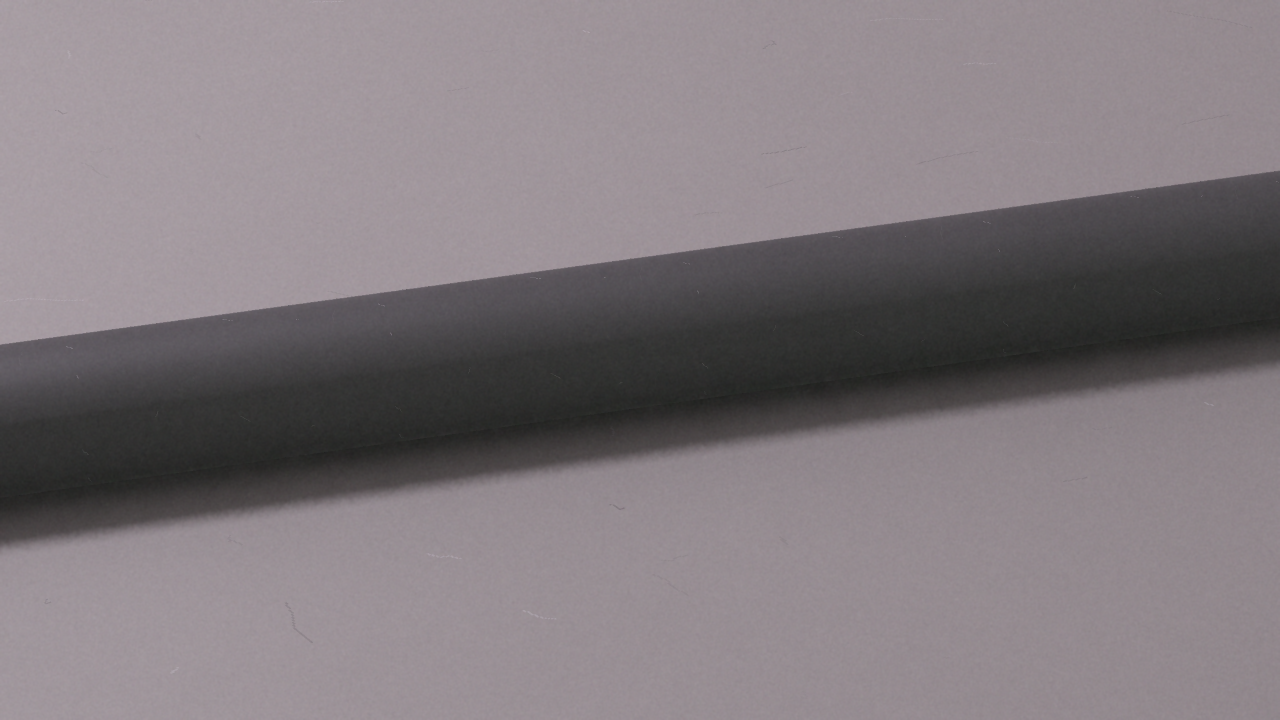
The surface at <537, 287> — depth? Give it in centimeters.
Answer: The surface at <537, 287> is at a depth of 88.4 centimetres.
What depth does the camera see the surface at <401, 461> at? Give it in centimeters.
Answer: The surface at <401, 461> sits 88.7 centimetres from the camera.
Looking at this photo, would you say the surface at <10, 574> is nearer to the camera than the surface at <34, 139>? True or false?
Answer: True
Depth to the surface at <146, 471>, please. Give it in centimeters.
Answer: Along the camera's viewing axis, the surface at <146, 471> is 87.6 centimetres out.
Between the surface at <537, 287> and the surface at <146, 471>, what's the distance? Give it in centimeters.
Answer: distance from the surface at <537, 287> to the surface at <146, 471> is roughly 7.0 centimetres
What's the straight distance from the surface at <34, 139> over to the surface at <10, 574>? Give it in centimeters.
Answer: The estimated distance from the surface at <10, 574> to the surface at <34, 139> is 15.9 centimetres.
